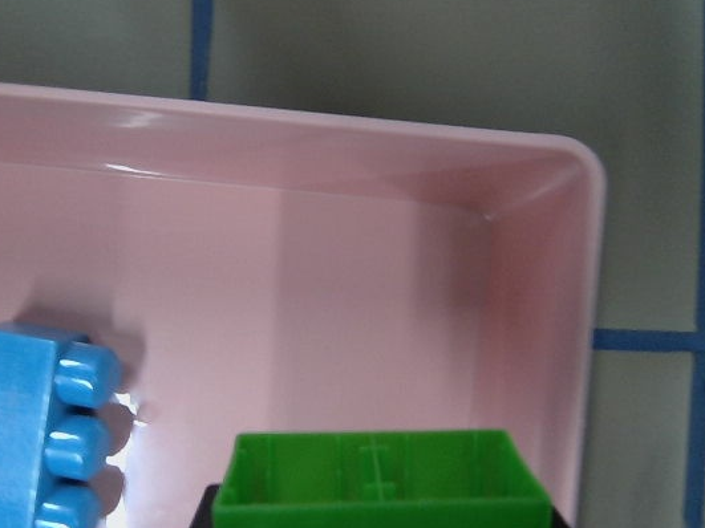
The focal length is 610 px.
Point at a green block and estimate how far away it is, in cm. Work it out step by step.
Location: (383, 520)
Endpoints: (213, 518), (554, 518)
Size in the image = 554 - 213 = 341 px
Real size ≈ 6.7 cm
Depth = focal length * real size / size in the image = 610 * 6.7 / 341 = 12.0 cm
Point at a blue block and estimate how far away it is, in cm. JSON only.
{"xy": [36, 461], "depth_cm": 26.5}
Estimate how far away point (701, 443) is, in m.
0.299
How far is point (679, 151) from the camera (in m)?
0.296
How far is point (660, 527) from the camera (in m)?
0.300
